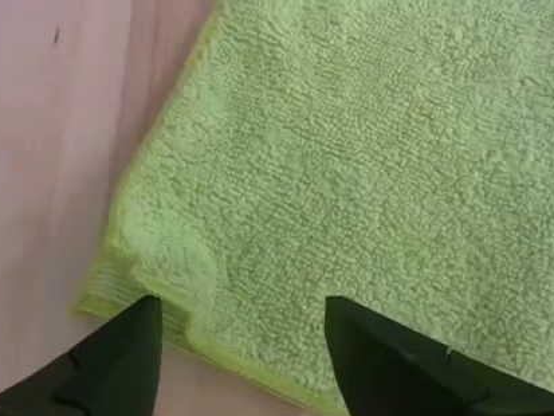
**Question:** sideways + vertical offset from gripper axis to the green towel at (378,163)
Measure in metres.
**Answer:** 0.045 metres to the right and 0.028 metres up

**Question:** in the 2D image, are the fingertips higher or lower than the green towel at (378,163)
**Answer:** lower

